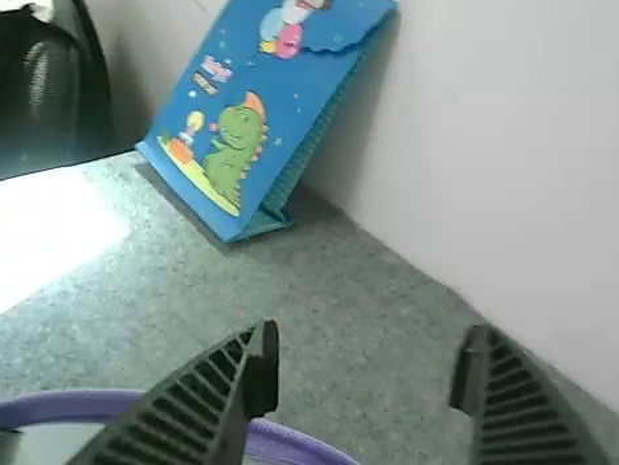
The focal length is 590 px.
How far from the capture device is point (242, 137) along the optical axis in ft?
1.91

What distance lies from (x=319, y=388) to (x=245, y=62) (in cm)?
32.6

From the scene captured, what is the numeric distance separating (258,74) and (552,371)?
38.0 centimetres

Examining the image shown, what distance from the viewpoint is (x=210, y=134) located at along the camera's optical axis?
605 mm

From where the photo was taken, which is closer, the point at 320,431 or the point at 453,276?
the point at 320,431

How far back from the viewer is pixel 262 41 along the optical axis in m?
0.58

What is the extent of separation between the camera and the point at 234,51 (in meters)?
0.60

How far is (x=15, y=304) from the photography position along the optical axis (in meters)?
0.48

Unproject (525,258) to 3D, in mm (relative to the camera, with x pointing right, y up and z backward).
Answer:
(182, -22, -497)

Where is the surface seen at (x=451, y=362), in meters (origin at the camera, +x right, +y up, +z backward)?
(0.118, -0.108, -0.494)

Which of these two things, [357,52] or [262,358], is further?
[357,52]

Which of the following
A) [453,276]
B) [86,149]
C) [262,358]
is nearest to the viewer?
[262,358]

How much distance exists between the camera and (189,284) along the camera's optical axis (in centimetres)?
52.6

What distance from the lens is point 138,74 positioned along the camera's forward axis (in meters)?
0.90

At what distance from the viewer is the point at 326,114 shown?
0.54 meters

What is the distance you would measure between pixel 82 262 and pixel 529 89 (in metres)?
0.40

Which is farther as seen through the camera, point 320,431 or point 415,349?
point 415,349

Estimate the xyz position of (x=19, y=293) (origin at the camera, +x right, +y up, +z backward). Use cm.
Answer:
(-23.4, -4.9, -49.2)

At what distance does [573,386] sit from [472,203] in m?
0.17

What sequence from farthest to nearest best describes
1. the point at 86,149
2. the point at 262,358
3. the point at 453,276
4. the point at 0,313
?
the point at 86,149 > the point at 453,276 > the point at 0,313 > the point at 262,358

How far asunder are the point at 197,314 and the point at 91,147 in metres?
0.41

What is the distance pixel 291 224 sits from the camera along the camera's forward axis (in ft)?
1.99

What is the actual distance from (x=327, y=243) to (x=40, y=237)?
265 millimetres
